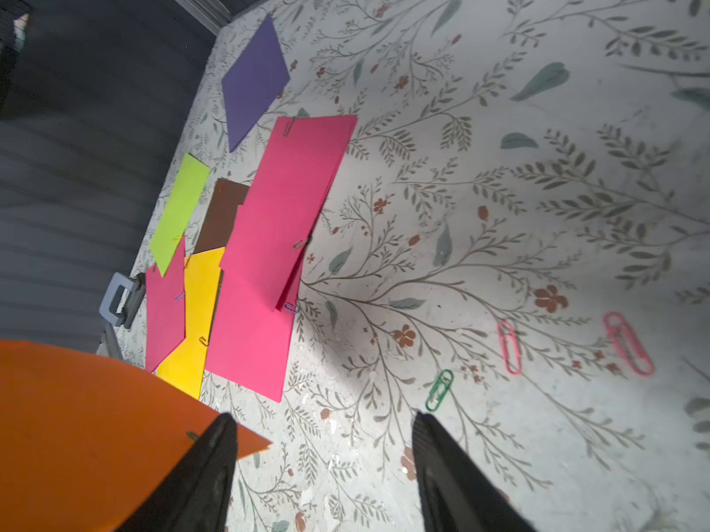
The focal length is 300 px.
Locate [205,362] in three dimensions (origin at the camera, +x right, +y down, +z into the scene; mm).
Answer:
(-198, 118, 376)

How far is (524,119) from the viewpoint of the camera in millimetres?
207

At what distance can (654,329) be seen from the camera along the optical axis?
0.497ft

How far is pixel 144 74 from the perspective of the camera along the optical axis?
0.621 metres

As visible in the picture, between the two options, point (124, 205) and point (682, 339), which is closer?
point (682, 339)

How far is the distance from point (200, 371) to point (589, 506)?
388mm

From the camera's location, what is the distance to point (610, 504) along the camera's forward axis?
14.7 centimetres

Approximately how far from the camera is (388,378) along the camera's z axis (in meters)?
0.222

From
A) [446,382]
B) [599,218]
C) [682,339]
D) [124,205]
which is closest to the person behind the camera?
[682,339]

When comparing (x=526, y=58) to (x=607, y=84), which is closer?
(x=607, y=84)

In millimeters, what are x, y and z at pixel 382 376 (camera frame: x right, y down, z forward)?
(19, 76, 225)

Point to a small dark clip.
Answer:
(193, 435)

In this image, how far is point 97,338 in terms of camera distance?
70.5cm

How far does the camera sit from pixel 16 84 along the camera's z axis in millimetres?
489

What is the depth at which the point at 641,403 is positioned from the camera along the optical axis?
5.84 inches

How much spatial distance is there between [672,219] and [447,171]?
0.120 m

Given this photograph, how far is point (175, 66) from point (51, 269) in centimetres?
51.5

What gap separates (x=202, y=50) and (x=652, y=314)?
89.7 cm
